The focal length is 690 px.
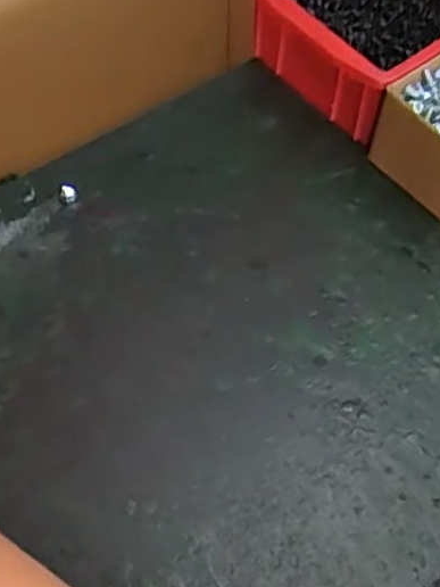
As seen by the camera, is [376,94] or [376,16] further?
[376,16]

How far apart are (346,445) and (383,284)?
0.346 ft

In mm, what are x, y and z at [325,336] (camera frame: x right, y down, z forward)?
(59, 24, 381)

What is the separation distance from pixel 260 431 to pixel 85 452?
89 millimetres

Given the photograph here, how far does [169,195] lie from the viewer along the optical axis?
0.437 metres

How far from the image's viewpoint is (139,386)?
363mm

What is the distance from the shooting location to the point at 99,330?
0.382m

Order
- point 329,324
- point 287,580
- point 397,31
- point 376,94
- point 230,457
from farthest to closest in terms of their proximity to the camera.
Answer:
point 397,31
point 376,94
point 329,324
point 230,457
point 287,580

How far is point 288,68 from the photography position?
0.475 metres

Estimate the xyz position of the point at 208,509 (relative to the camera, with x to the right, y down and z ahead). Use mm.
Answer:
(-6, 104, 326)

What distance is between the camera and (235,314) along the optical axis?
387 millimetres

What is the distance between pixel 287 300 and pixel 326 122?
15.1 centimetres

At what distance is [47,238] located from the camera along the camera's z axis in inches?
16.32

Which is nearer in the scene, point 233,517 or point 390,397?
point 233,517

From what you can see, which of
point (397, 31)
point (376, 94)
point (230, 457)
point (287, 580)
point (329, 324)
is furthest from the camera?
point (397, 31)

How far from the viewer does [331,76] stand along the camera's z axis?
44.6cm

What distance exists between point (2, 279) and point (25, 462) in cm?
11.5

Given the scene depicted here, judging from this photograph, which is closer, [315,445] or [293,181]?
[315,445]

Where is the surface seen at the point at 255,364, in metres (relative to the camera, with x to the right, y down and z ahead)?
(0.019, 0.039, 0.369)

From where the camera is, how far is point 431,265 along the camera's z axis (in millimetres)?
413

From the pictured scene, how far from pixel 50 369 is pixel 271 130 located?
0.220 metres

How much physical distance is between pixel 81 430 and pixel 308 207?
196 mm

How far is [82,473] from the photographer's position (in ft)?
1.102
